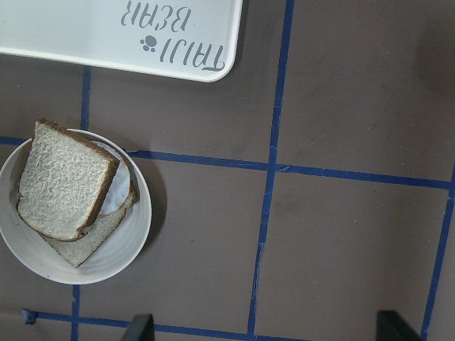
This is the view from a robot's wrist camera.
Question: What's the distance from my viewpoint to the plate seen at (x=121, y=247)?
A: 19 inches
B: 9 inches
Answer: A: 19 inches

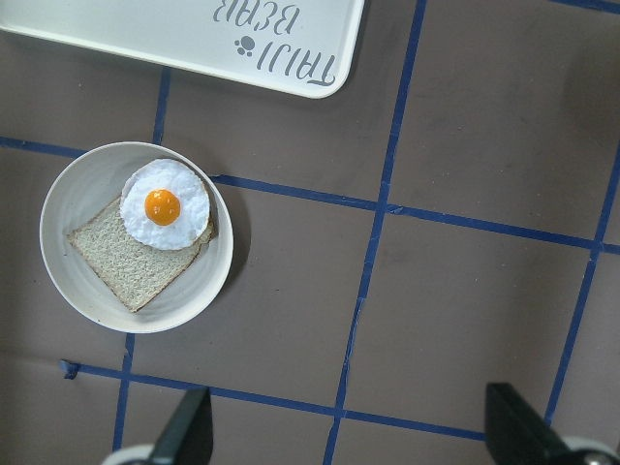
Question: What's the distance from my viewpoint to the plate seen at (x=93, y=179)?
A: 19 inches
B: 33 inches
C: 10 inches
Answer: A: 19 inches

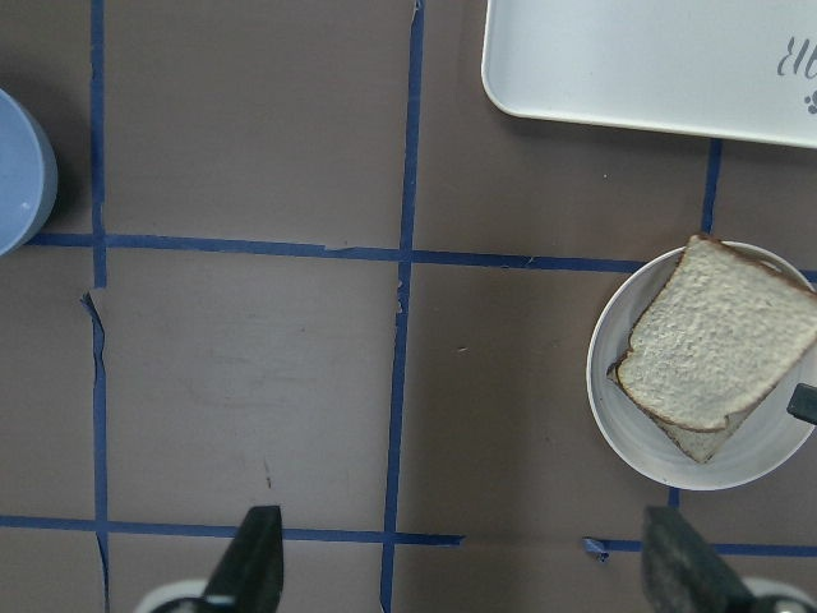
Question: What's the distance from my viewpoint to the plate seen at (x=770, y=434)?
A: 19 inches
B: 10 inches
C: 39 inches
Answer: A: 19 inches

